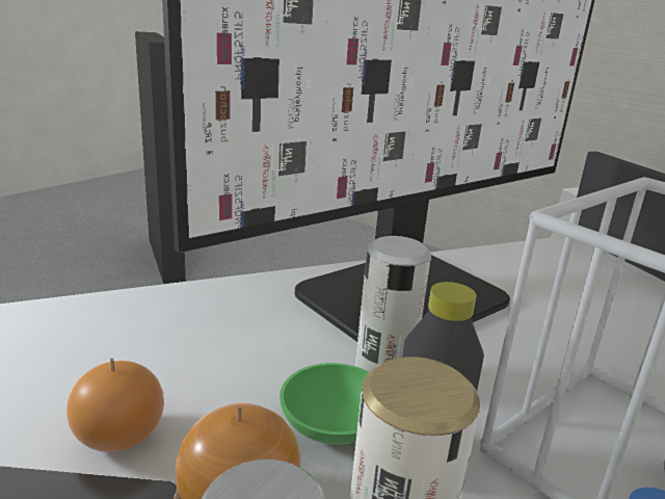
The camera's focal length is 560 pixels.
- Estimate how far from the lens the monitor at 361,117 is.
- 20.4 in
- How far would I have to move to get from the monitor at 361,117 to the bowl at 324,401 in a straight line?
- 10.0 in
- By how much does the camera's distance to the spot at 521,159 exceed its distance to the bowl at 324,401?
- 9.1 in
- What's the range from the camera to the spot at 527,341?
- 23.3 in
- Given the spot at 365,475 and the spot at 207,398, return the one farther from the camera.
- the spot at 207,398
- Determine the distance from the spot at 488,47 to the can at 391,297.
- 12.4 in
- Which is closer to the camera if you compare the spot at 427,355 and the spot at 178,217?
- the spot at 427,355
